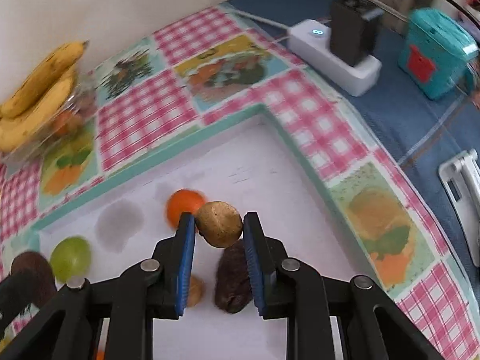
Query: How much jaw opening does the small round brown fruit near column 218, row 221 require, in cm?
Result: The small round brown fruit near column 218, row 221: about 2.4 centimetres.
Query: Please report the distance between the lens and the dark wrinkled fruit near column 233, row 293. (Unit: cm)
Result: It's about 14.3 centimetres away.
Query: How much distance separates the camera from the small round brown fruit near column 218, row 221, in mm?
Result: 113 millimetres from the camera.
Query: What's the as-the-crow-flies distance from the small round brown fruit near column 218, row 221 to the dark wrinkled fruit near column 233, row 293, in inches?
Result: They're about 2.7 inches apart.
